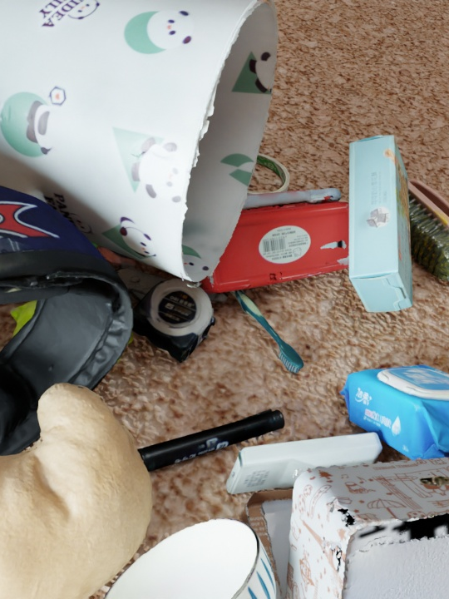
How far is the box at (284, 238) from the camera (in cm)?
79.5
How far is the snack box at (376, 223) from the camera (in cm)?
79.3
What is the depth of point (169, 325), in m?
0.685
